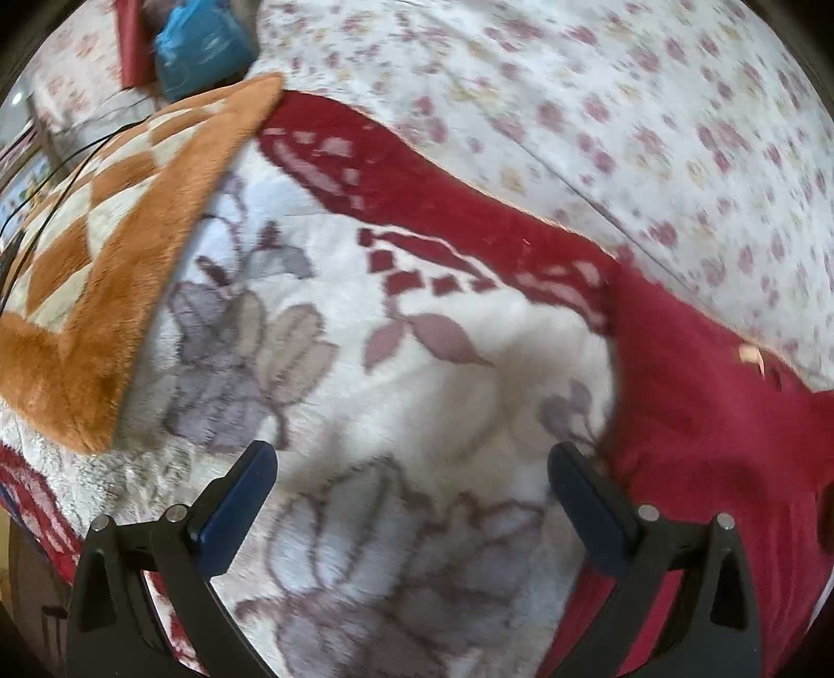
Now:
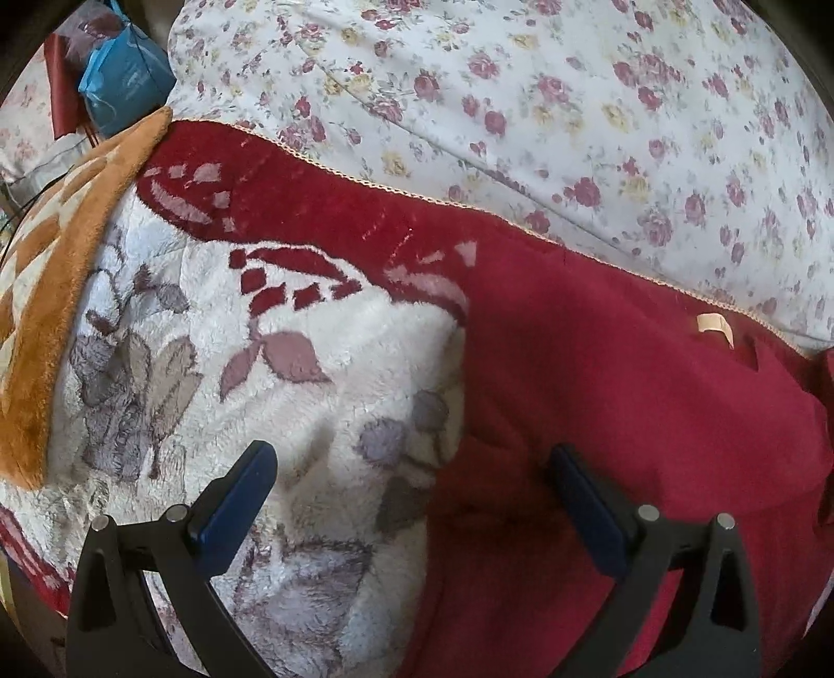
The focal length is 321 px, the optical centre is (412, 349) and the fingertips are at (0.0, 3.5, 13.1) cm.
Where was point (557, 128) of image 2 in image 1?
[650, 175]
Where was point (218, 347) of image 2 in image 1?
[351, 320]
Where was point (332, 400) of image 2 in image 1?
[496, 382]
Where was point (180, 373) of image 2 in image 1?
[306, 340]
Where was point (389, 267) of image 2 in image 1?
[518, 272]
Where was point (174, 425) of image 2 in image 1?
[304, 394]
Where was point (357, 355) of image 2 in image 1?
[512, 346]
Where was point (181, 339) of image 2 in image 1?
[304, 306]
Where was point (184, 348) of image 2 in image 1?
[309, 316]
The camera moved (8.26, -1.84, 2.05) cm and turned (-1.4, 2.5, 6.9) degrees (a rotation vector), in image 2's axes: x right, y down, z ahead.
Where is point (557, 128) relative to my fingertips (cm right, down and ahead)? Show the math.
Match in image 1: (650, 175)
Lens distortion: too large to triangulate
Estimated depth ≈ 19.8 cm
Right of the camera ≈ 12.0 cm
Down from the camera ≈ -18.3 cm
Offset = (right, down, depth) - fingertips = (12.0, -18.3, 19.8) - (0.0, 3.5, 13.1) = (12.0, -21.8, 6.7) cm
If I closed now, would that point be between the fingertips? no
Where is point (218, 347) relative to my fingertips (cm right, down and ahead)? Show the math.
Match in image 1: (351, 320)
Lens distortion: too large to triangulate
Estimated depth ≈ 19.3 cm
Right of the camera ≈ -13.5 cm
Down from the camera ≈ -0.1 cm
Offset = (right, down, depth) - fingertips = (-13.5, -0.1, 19.3) - (0.0, 3.5, 13.1) = (-13.5, -3.6, 6.2) cm
If I closed now, would that point be between the fingertips? no
